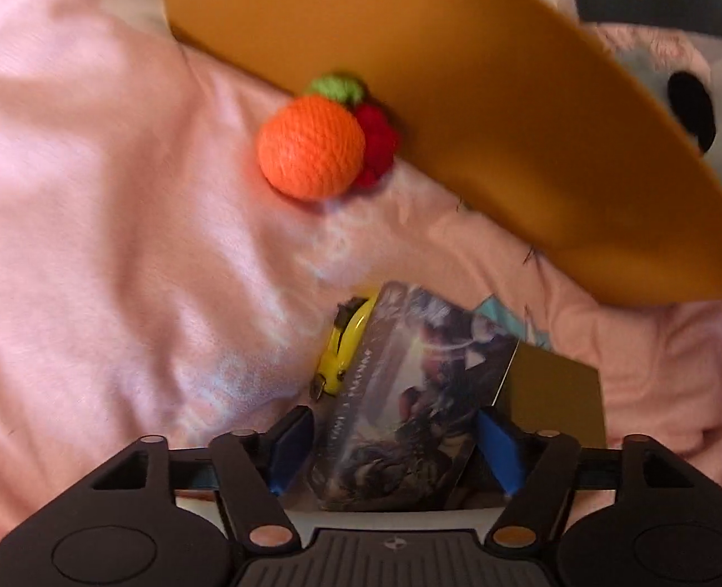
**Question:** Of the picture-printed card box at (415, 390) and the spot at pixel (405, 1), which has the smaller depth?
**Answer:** The spot at pixel (405, 1).

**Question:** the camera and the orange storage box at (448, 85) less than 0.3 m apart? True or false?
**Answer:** True.

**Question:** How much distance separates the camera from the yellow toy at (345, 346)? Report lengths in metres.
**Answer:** Approx. 0.139 m.

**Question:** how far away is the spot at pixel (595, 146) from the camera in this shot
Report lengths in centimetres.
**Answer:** Approx. 10.9 cm.

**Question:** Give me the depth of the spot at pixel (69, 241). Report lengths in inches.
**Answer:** Approx. 4.3 in.

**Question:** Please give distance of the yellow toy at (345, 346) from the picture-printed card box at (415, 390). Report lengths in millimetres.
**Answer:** Approx. 28 mm.

